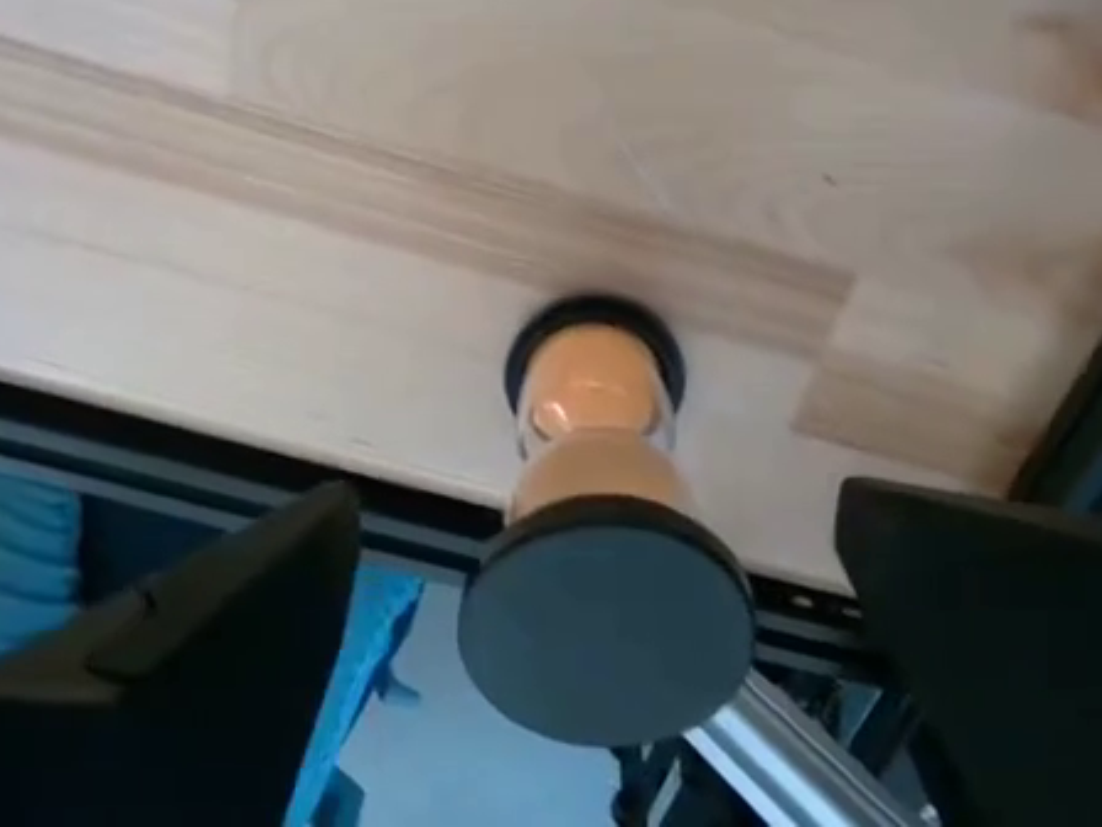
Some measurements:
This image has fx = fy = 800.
Could a parallel gripper set to 6 cm close around the black round cap at x=603, y=606?
=> Yes
